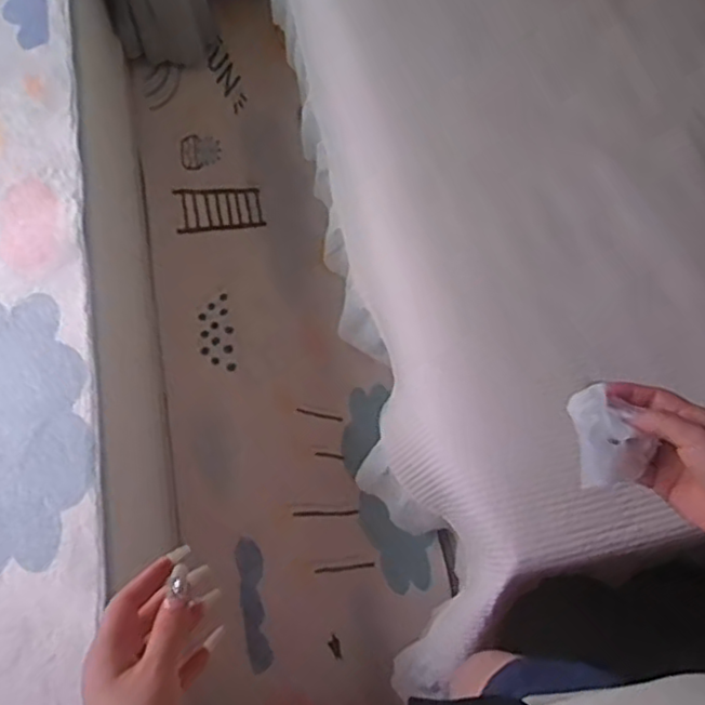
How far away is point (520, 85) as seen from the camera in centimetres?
129.0

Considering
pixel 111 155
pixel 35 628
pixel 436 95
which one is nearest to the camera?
pixel 35 628

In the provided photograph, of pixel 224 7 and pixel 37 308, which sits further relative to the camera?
pixel 224 7

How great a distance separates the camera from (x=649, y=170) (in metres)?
1.247

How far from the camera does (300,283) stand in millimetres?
1790

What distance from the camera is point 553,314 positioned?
1110 millimetres

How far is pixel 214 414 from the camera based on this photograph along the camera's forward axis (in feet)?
5.262

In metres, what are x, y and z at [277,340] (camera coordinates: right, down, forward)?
(-0.181, -0.030, 1.712)

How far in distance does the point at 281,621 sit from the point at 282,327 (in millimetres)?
676

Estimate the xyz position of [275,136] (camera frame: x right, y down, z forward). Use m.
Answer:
(-0.219, -0.610, 2.016)

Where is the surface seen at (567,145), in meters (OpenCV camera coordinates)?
(0.379, -0.366, 1.259)

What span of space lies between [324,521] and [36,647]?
2.433ft

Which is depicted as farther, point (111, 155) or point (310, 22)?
point (111, 155)

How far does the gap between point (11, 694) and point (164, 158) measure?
149.3 cm

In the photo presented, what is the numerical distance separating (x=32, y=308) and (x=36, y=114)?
405 millimetres

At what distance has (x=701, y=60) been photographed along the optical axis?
4.834 feet

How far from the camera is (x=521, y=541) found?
38.44 inches

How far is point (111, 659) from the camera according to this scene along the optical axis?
1.332ft

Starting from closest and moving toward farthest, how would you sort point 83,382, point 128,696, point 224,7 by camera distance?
point 128,696, point 83,382, point 224,7

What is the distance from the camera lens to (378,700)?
4.486ft

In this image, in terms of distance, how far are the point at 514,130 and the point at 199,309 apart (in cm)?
86.8

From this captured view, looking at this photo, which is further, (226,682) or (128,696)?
(226,682)

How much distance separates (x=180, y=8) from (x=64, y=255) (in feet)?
3.853
